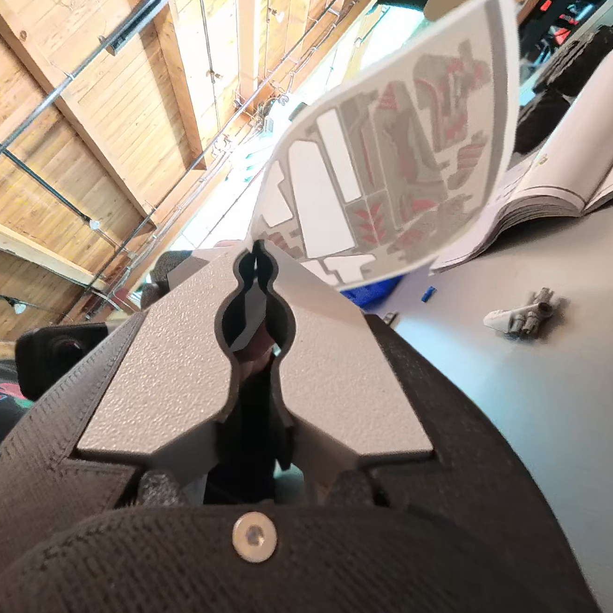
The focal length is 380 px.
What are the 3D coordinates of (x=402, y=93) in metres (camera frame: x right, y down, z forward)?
(0.024, -0.056, 0.098)

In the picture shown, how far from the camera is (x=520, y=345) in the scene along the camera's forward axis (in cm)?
19.4

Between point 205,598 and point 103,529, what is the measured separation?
16mm

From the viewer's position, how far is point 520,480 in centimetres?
6.8

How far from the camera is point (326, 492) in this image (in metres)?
0.076

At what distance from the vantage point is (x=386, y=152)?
0.110m

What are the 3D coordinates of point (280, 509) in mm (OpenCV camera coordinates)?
(-4, 28, 55)

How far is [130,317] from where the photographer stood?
8.8 centimetres

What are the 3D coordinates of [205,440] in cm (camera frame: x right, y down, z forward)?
(-1.9, 2.5, 7.0)

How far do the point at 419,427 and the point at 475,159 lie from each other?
0.259 ft

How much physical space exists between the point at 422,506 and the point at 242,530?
0.027 metres

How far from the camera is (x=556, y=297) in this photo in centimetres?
19.5

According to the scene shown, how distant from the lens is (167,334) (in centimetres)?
8.5

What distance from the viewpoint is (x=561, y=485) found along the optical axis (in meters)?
0.130

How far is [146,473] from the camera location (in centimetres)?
6.0
